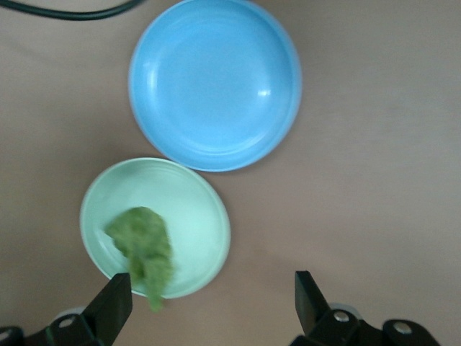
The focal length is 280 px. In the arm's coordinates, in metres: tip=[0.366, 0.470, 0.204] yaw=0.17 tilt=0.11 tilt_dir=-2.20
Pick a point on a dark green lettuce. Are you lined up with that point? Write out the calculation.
Dark green lettuce: pixel (143, 249)
Going straight down, the gripper lands at: (235, 189)
Offset right in the image ≈ -0.121 m
Offset up in the image ≈ -0.078 m
Image right, in the arm's axes = (cos(yaw), sin(yaw)) = (cos(0.17), sin(0.17)) = (0.986, 0.169)
Image up, in the arm's axes = (-sin(yaw), cos(yaw)) = (-0.169, 0.986)
Move = offset right × image right + offset up × image up = -0.121 × (0.986, 0.169) + (-0.078) × (-0.169, 0.986) = (-0.106, -0.097) m
New position = tip + move = (0.366, 0.470) + (-0.106, -0.097) = (0.260, 0.373) m
Length of the move = √((-0.106)² + (-0.097)²) = 0.144 m
Lined up (within 0.02 m)? 0.144 ≥ 0.02, so no
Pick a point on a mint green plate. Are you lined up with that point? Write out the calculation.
Mint green plate: pixel (198, 208)
Going straight down, the gripper lands at: (235, 189)
Offset right in the image ≈ -0.048 m
Offset up in the image ≈ -0.025 m
Image right, in the arm's axes = (cos(yaw), sin(yaw)) = (cos(0.17), sin(0.17)) = (0.986, 0.169)
Image up, in the arm's axes = (-sin(yaw), cos(yaw)) = (-0.169, 0.986)
Move = offset right × image right + offset up × image up = -0.048 × (0.986, 0.169) + (-0.025) × (-0.169, 0.986) = (-0.043, -0.033) m
New position = tip + move = (0.366, 0.470) + (-0.043, -0.033) = (0.323, 0.437) m
Length of the move = √((-0.043)² + (-0.033)²) = 0.054 m
Lined up (within 0.02 m)? 0.054 ≥ 0.02, so no
